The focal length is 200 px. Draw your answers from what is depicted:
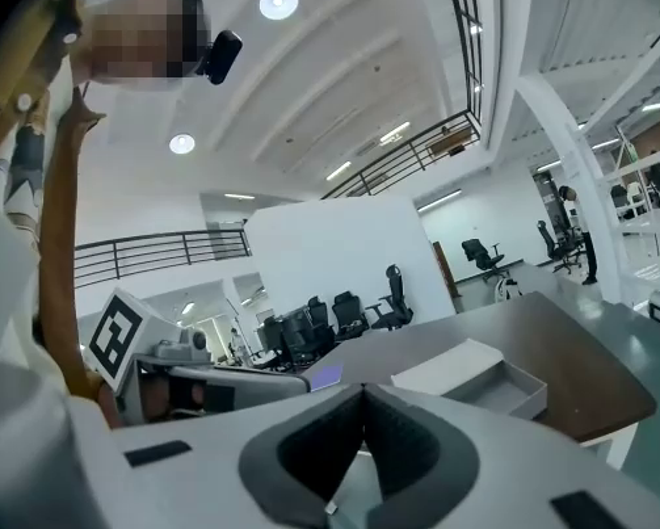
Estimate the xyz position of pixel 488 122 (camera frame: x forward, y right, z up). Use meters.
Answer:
(2.342, 2.508, 2.509)

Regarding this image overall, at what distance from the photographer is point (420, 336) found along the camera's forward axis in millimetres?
846

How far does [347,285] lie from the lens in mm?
3666

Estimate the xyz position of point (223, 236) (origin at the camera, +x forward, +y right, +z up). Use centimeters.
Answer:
(530.8, -293.2, 79.2)

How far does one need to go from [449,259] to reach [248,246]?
5.74 metres

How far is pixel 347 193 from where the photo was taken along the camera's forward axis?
5639mm

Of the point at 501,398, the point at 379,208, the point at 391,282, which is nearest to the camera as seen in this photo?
the point at 501,398

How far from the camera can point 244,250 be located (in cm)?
556.3

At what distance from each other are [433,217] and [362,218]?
3.10 metres

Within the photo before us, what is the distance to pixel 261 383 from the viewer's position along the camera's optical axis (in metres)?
0.13

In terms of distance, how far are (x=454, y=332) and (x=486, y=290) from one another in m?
3.79

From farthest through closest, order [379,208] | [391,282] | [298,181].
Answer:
[298,181] → [379,208] → [391,282]

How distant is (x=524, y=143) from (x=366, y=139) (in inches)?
215.35

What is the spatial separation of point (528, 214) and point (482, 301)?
3.18m

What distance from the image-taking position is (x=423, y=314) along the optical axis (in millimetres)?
2858

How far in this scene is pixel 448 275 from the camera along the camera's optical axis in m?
3.97

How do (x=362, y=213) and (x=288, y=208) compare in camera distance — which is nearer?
(x=362, y=213)

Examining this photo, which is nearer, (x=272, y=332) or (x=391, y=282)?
(x=391, y=282)

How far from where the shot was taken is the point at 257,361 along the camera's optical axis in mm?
3323

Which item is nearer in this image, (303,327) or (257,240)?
(303,327)

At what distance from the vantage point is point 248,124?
5.12 metres

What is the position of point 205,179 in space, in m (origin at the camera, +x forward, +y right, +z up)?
(5.237, -3.606, 2.477)

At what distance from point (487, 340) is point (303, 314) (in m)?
3.35
